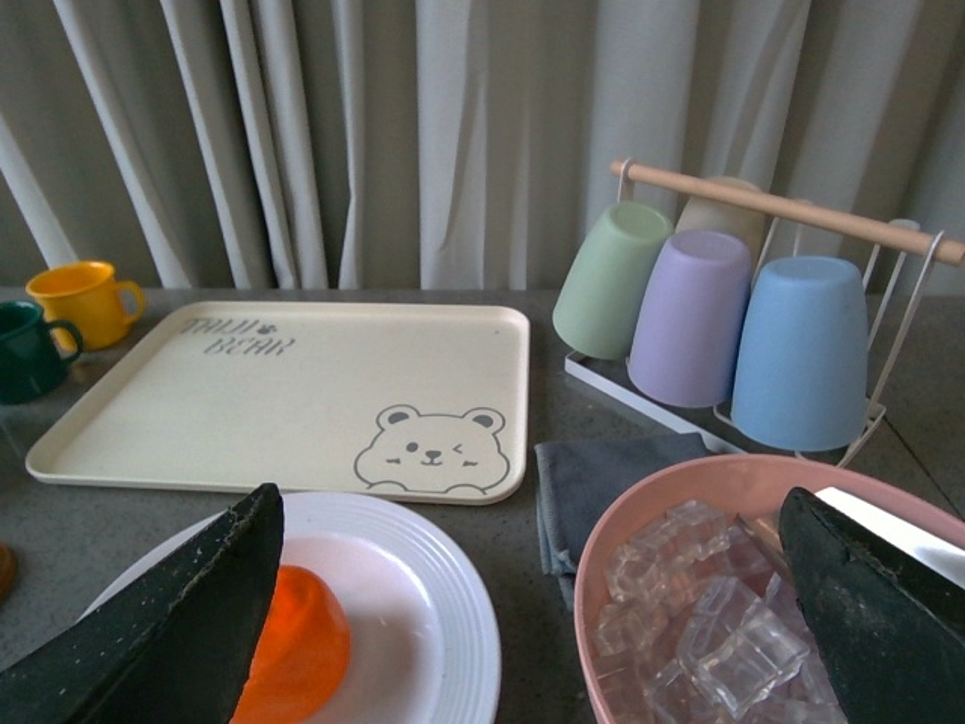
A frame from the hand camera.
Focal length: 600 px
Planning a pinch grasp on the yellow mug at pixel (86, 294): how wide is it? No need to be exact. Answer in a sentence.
My estimate is 4 inches.
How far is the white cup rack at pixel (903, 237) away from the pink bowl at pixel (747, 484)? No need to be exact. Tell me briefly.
Close to 7 inches.
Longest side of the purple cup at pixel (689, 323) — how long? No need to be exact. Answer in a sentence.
I'd guess 5 inches.
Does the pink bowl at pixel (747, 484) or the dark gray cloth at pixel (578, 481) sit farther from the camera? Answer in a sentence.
The dark gray cloth lies farther out.
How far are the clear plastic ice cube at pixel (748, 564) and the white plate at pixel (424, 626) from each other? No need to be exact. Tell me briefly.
7 inches or so.
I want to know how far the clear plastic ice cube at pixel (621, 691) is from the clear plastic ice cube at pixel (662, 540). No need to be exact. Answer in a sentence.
The distance is about 3 inches.
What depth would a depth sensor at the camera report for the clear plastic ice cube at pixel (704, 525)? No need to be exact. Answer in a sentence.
The depth is 12 inches.
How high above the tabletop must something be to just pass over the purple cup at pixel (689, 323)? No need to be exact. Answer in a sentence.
It reaches 6 inches.
